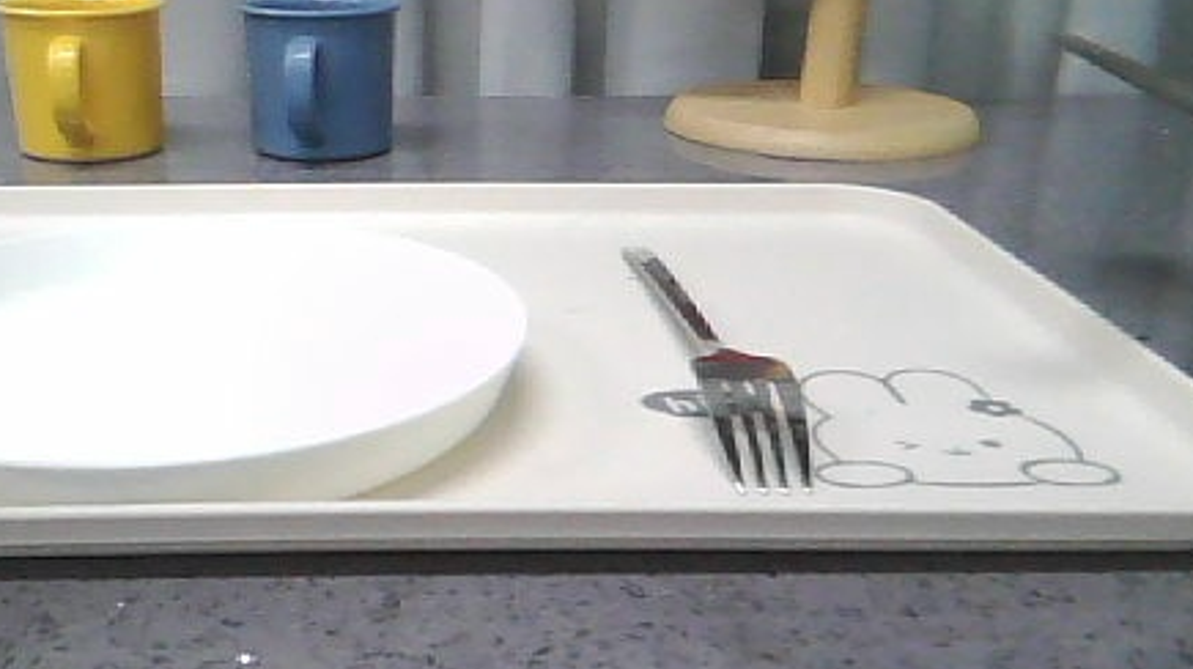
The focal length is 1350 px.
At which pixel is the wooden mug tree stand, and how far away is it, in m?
(826, 113), 0.665 m
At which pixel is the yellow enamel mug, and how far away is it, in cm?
(86, 61), 58.8 cm
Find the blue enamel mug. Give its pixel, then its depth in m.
(322, 58), 0.592 m
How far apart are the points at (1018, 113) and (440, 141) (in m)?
0.360
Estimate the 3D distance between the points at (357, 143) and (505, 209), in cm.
13.3
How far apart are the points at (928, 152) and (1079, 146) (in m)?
0.218
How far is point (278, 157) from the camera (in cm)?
61.7
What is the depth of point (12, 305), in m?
0.403
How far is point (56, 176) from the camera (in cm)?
60.8
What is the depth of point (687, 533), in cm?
26.6
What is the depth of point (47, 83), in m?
0.594
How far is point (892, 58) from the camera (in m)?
0.772
